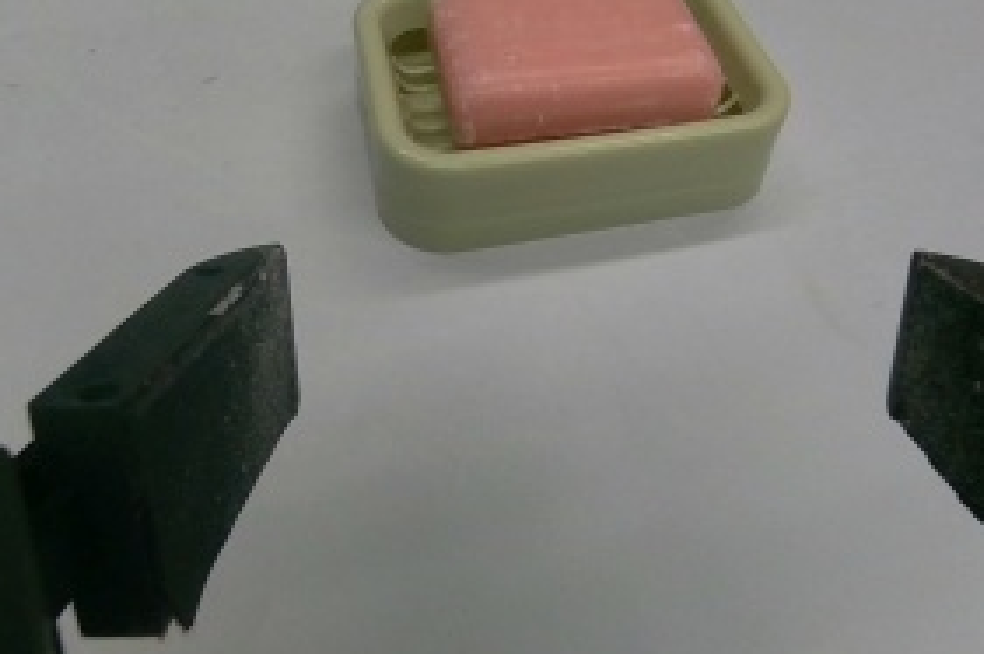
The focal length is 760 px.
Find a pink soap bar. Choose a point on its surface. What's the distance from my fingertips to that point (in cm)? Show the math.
Where the fingertips would meet: pixel (583, 295), depth ≈ 11.4 cm
Pink soap bar: pixel (569, 50), depth ≈ 20.8 cm
Ahead = object depth − fingertip depth = 20.8 − 11.4 = 9.4 cm
Right of the fingertips ≈ 0.4 cm
Down from the fingertips ≈ -6.1 cm
Straight-line distance = √(ahead² + right² + down²) = √(9.4² + 0.4² + (-6.1)²) = 11.2 cm
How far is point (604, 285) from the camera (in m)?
0.217
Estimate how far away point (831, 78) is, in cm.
28.1
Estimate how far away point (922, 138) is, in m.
0.266
